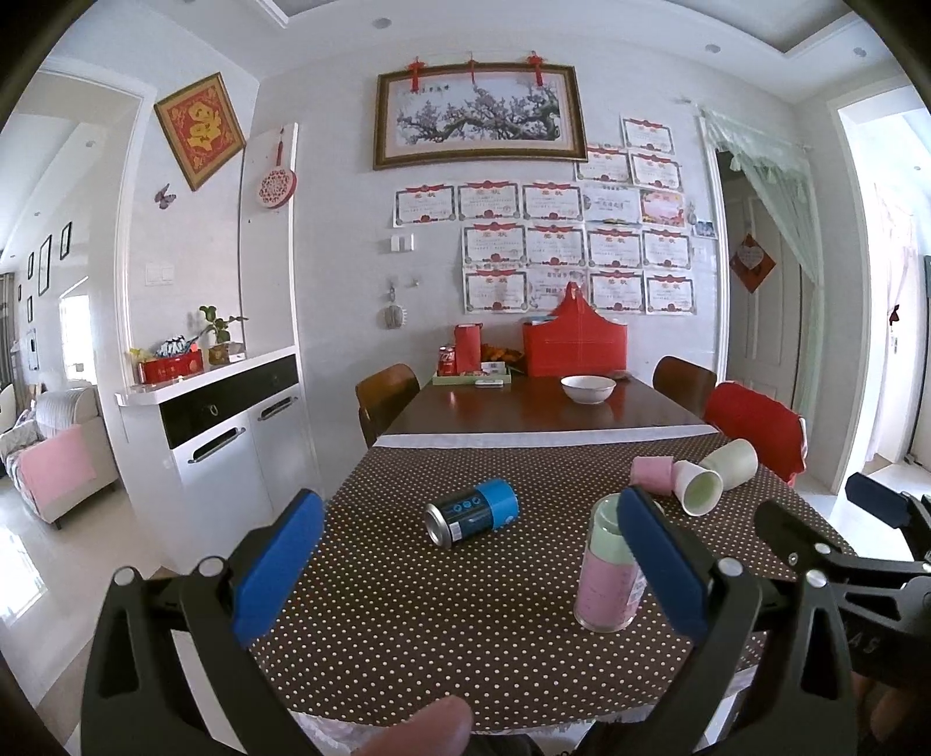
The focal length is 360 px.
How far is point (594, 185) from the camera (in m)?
1.378
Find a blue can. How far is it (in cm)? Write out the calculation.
Location: (472, 512)
Edge pixels: (462, 491), (480, 534)
Span in the image = √((480 - 462)² + (534 - 491)²) = 47 px
Actual span ≈ 6.1 cm
Depth = focal length · actual span / span in the image = 360 · 6.1 / 47 = 46.7 cm
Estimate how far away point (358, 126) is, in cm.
136.9
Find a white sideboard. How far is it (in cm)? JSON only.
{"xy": [221, 419], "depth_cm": 108.2}
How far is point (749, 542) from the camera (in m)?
0.356
